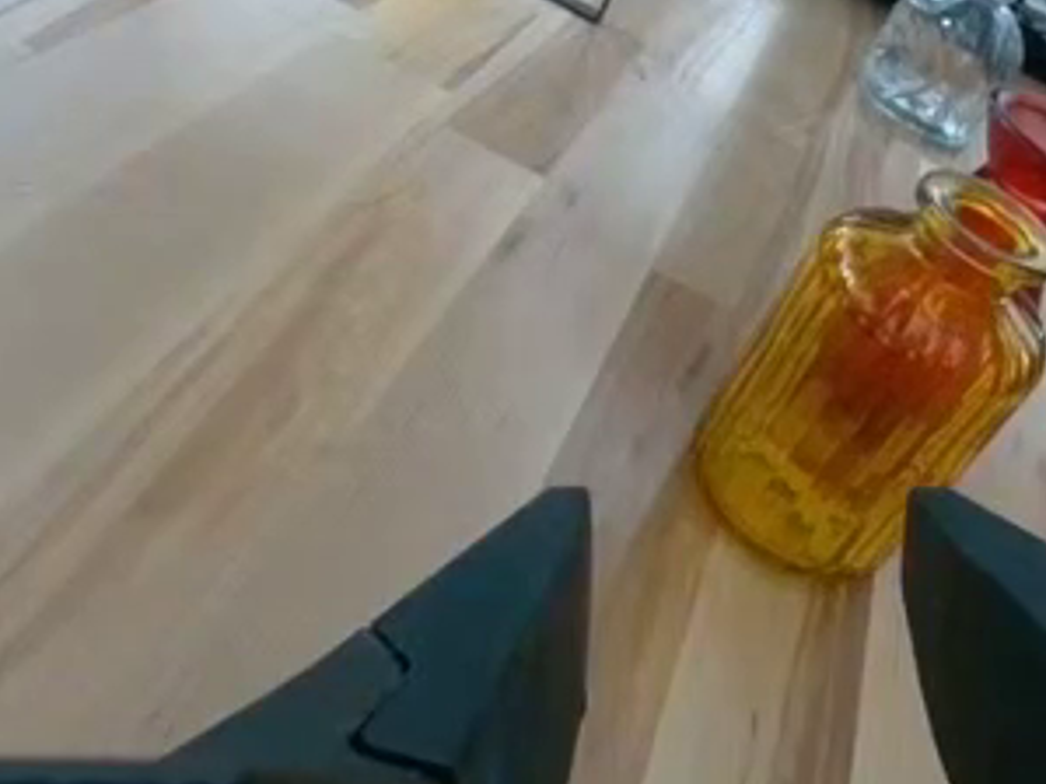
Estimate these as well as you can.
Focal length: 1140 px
The amber vase seen at column 890, row 369 — depth (mm)? Roughly is fine. Answer in JSON.
Answer:
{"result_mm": 249}
the amber vase seen at column 890, row 369 how wide
[mm] Roughly is fine. Answer in JSON.
Answer:
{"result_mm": 57}
length the amber vase seen at column 890, row 369 please
[mm] Roughly is fine. Answer in JSON.
Answer:
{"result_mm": 100}
